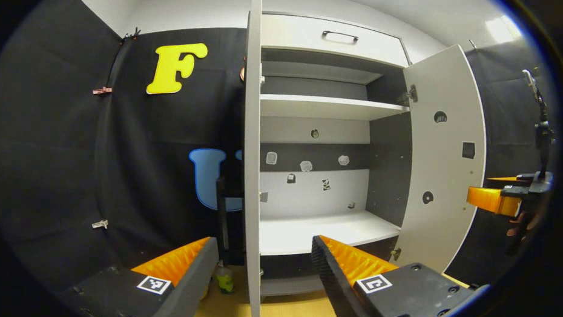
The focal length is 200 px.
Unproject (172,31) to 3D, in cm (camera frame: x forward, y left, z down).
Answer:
(67.0, 54.4, -73.8)

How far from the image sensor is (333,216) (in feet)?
2.353

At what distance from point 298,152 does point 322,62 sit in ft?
1.209

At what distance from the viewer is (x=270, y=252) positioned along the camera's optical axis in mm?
413

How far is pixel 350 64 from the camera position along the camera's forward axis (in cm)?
50.0

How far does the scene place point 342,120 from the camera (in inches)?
28.95

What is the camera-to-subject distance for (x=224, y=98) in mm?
744

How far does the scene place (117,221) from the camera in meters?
0.649

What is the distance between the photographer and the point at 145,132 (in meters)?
0.681

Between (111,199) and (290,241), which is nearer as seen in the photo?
(290,241)

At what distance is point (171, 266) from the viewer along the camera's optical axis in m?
0.086

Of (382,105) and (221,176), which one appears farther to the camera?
(221,176)

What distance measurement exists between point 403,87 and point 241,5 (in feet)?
3.186

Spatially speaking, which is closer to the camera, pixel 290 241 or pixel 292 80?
pixel 290 241

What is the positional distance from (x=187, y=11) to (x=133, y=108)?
0.708 m

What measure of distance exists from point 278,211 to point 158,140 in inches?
23.58

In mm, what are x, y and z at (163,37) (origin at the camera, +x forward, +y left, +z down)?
(660, 586, -699)

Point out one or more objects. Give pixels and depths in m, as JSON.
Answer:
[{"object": "small green bottle", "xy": [224, 279], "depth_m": 0.582}]
